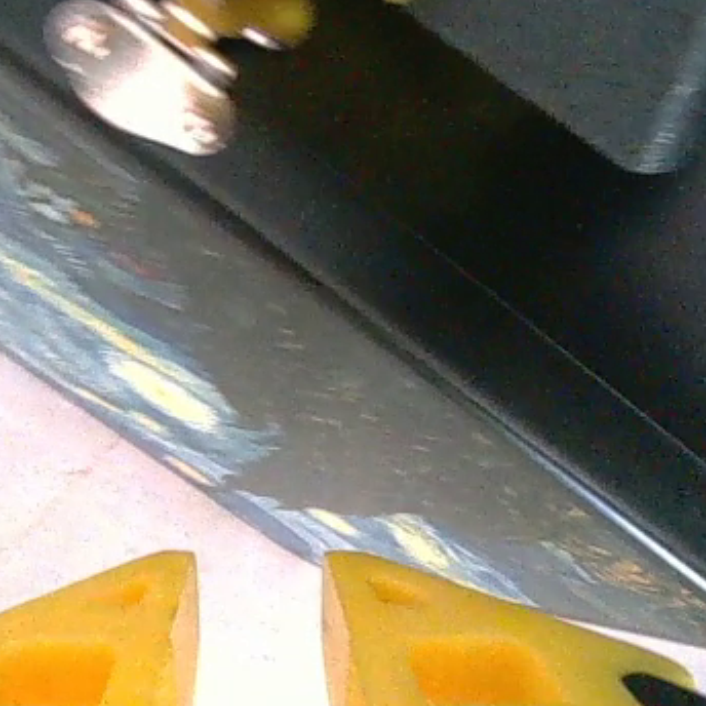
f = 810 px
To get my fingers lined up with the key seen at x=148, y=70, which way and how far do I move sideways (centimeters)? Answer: Left: 1.3 centimetres.
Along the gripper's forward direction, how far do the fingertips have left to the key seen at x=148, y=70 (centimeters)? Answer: 2.8 centimetres.
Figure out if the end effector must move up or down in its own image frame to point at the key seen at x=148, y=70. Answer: Up.
